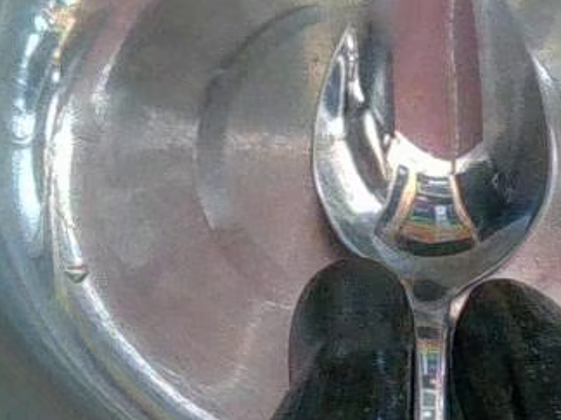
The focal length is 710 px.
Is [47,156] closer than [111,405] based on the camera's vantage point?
No

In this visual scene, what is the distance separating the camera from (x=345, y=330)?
0.258ft

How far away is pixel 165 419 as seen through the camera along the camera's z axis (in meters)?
0.12

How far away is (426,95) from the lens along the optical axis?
128mm

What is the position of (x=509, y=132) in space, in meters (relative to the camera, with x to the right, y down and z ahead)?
(0.043, -0.015, 0.128)

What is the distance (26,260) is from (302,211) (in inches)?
1.97

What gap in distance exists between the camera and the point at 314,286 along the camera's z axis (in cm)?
9.7

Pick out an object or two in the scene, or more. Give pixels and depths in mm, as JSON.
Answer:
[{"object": "shallow steel dish", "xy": [59, 116], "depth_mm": 148}, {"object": "spoon", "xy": [430, 194], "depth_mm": 122}]

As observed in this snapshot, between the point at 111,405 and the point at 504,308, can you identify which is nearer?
the point at 504,308

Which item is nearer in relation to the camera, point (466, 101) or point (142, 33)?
point (466, 101)

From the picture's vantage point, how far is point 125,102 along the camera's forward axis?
15.1 cm

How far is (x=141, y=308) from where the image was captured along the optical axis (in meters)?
0.13

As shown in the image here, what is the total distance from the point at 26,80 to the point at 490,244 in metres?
0.10

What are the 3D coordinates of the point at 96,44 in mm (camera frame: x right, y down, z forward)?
(-37, -34, 155)

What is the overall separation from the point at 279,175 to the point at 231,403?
44 millimetres

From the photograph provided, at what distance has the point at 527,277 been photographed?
0.12 meters

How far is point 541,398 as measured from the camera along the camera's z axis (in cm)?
6.5
